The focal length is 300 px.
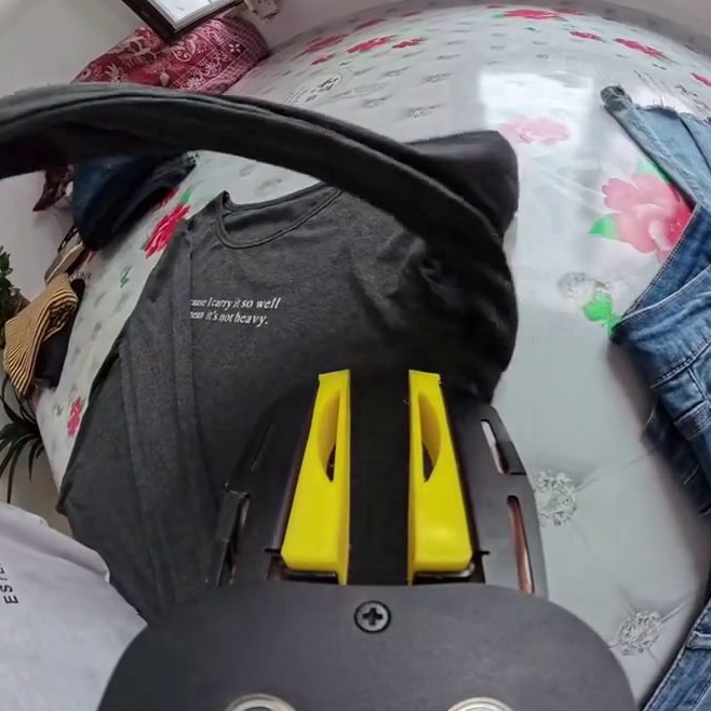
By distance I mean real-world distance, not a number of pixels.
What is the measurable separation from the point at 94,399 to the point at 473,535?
0.56 meters

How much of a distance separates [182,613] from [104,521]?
1.353 feet

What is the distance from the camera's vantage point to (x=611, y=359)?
15.4cm

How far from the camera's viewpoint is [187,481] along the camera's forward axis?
9.46 inches

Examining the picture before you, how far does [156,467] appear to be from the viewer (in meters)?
0.27

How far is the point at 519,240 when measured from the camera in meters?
0.21

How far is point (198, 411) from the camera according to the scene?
0.27m

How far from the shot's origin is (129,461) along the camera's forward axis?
11.42 inches

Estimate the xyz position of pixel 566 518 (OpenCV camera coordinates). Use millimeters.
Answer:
(122, 90, 132)

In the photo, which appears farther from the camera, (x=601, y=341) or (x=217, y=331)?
(x=217, y=331)

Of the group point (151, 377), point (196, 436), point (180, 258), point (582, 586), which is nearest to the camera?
point (582, 586)

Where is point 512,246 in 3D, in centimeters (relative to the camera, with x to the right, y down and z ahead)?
(12.1, -8.7, 21.2)

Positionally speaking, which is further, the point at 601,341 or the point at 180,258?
the point at 180,258

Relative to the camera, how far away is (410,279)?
22.4cm

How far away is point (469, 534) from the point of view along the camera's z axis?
5.9cm

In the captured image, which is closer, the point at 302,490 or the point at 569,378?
the point at 302,490

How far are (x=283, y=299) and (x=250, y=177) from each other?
309 mm

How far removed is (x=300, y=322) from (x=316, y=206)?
15.4cm

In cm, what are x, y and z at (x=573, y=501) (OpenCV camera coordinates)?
(12.6, 8.1, 13.4)

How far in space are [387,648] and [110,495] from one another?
42.6 centimetres

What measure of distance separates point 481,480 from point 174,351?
350 mm

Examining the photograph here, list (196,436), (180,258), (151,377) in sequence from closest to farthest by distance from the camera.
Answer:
(196,436) < (151,377) < (180,258)

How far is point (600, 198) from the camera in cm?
19.8
